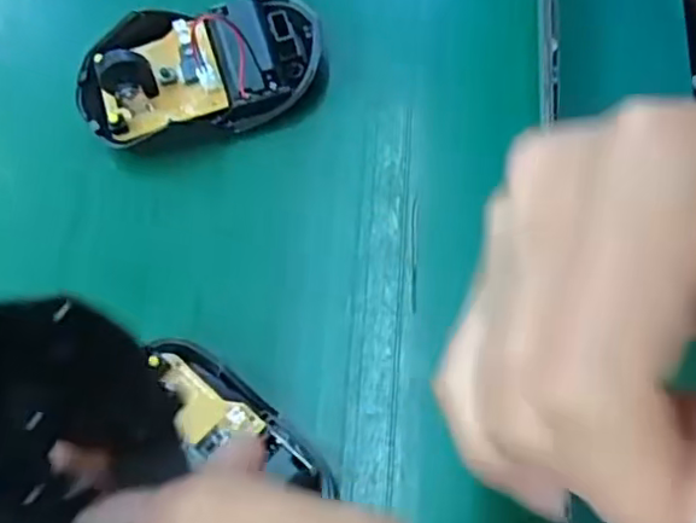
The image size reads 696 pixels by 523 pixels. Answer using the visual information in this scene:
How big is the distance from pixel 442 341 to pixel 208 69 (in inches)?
5.51

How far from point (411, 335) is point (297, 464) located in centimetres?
6.1

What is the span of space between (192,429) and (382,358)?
69 millimetres

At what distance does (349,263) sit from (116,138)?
0.105 m

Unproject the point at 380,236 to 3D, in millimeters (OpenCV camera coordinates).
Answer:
(13, -8, 268)

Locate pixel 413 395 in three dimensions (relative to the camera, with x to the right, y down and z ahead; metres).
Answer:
(0.023, 0.047, 0.241)

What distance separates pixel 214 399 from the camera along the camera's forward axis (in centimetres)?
24.0

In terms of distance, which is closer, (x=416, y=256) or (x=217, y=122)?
(x=416, y=256)

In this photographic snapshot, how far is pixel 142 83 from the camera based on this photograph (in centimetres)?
29.5

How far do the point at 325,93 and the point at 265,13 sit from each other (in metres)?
0.038

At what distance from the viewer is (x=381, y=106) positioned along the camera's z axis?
0.299 m

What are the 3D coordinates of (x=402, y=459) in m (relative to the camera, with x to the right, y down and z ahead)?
(0.018, 0.066, 0.230)

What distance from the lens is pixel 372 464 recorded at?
0.754 ft

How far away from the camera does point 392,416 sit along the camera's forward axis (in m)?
0.236

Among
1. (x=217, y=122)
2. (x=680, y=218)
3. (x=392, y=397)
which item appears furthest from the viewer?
(x=217, y=122)

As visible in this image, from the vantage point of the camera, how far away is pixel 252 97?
28.9 cm

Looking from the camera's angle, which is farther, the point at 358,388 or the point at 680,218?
the point at 358,388

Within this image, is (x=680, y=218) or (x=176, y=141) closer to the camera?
(x=680, y=218)

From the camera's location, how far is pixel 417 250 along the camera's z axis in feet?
0.867

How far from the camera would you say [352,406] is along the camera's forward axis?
24.0 cm

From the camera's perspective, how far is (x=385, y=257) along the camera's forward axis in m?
0.263

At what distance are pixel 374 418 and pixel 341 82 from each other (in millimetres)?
142

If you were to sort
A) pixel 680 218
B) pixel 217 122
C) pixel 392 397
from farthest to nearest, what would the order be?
1. pixel 217 122
2. pixel 392 397
3. pixel 680 218
